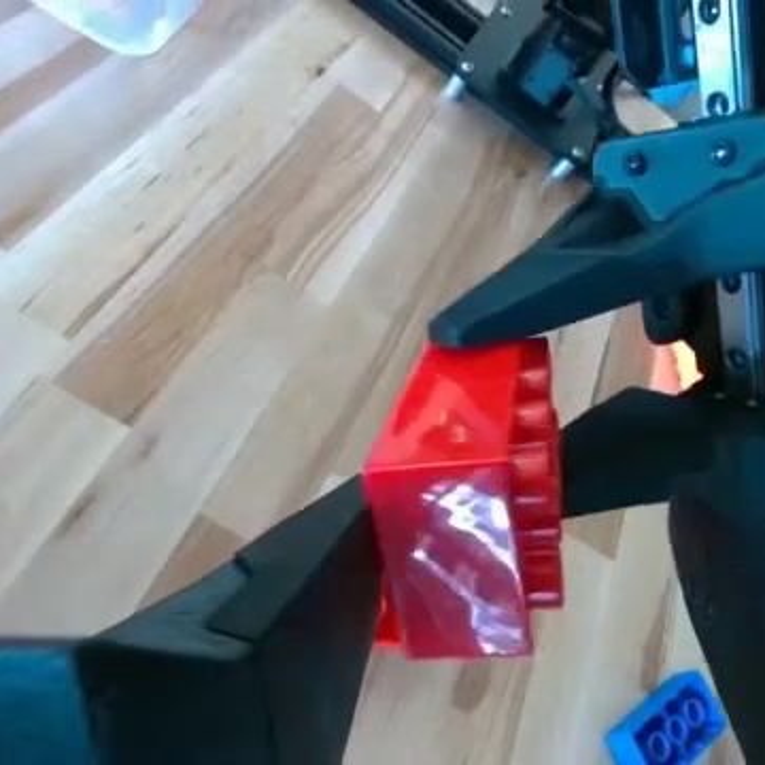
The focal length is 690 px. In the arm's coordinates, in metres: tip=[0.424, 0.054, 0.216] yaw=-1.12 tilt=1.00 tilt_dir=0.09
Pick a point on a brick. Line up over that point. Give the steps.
Brick: pixel (468, 500)
Spot straight below the gripper: (542, 508)
Error right in the picture ≈ -0.016 m
Error up in the picture ≈ -0.004 m
Picture right, in the arm's axes = (cos(yaw), sin(yaw)) = (cos(-1.12), sin(-1.12)) = (0.436, -0.900)
Picture up, in the arm's axes = (-sin(yaw), cos(yaw)) = (0.900, 0.436)
Move = error right · picture right + error up · picture up = -0.016 · (0.436, -0.900) + (-0.004) · (0.900, 0.436) = (-0.011, 0.013) m
Goal = tip + move = (0.424, 0.054) + (-0.011, 0.013) = (0.413, 0.067) m
Length of the move = √((-0.011)² + 0.013²) = 0.017 m
Lined up before moving (within 0.02 m)? 0.017 < 0.02, so yes
